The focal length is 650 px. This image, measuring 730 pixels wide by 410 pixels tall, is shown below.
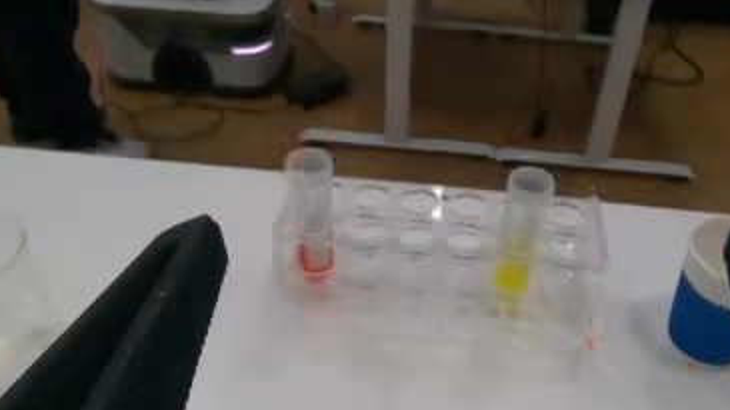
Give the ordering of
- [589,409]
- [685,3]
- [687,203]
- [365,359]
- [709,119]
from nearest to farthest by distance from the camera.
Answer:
[589,409], [365,359], [687,203], [709,119], [685,3]

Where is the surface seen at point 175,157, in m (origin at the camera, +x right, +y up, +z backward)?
(-0.550, 0.136, -1.988)

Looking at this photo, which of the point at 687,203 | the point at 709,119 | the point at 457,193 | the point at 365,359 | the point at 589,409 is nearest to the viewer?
the point at 589,409

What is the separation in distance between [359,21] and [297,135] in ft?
2.973

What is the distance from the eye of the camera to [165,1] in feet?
7.127

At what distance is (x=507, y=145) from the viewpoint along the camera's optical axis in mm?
2042

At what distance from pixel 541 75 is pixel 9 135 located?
178.5cm

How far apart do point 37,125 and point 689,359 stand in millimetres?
1789

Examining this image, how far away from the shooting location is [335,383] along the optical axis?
0.447 metres

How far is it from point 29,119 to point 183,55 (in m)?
0.549

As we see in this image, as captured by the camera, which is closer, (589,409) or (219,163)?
(589,409)

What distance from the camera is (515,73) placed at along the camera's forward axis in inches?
96.10

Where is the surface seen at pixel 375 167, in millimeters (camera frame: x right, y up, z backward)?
(35, 108, -1933)

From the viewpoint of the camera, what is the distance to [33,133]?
1.930m

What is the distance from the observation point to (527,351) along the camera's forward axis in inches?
18.22

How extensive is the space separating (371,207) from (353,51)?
217.4 cm

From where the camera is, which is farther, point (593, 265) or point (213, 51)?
point (213, 51)

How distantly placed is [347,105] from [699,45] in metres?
1.560

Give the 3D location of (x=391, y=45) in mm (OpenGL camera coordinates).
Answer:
(76, 428, -1803)

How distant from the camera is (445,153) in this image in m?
1.980

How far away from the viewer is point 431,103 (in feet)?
7.402

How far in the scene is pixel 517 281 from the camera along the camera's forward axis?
0.467 metres

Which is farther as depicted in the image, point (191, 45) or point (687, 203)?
point (191, 45)
